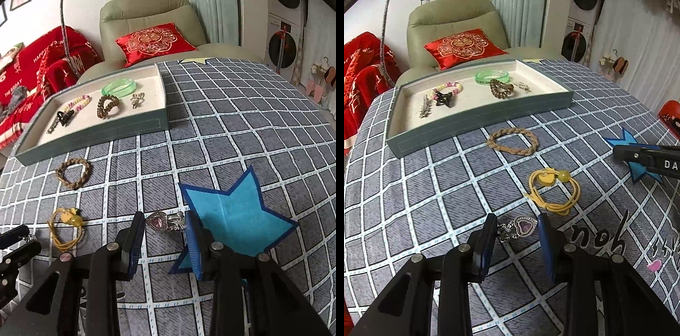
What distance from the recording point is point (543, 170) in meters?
0.164

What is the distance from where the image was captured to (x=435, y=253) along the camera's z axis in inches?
4.45

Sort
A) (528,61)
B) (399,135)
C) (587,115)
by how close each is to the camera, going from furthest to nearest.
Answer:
(528,61) → (587,115) → (399,135)

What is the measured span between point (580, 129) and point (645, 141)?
162mm

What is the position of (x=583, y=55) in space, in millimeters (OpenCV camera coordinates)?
(941, -1560, 1608)

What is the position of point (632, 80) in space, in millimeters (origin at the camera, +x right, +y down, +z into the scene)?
(1626, -1244, 1463)

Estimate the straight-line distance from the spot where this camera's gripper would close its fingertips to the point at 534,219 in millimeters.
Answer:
15

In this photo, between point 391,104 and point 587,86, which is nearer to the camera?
point 391,104

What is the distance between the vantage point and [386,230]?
0.391 feet

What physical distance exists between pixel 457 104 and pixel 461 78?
0.129m

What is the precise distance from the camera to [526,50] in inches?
33.13

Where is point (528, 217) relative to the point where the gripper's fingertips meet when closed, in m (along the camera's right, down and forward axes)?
(0.010, 0.000, 0.002)

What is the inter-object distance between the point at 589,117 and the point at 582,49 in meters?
2.085

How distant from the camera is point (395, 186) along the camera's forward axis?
15.0 cm

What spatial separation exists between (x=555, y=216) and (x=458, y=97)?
0.254 metres

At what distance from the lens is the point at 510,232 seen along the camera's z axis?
0.409ft

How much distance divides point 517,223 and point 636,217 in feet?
0.467

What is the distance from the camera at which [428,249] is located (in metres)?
0.115

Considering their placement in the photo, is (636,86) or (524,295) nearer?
(524,295)

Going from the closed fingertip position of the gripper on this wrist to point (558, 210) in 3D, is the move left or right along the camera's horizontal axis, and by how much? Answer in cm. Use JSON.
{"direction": "right", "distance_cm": 3.8}

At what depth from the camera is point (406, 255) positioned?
4.23 inches

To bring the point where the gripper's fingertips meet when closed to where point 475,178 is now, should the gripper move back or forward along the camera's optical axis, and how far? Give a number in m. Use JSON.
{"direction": "forward", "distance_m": 0.034}

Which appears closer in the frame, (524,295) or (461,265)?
(461,265)

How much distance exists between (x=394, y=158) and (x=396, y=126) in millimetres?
57

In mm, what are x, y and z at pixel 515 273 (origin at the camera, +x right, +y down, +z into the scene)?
(2, 85, 108)

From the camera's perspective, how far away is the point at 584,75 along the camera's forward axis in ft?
1.387

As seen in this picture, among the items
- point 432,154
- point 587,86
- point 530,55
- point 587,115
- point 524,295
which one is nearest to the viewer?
point 524,295
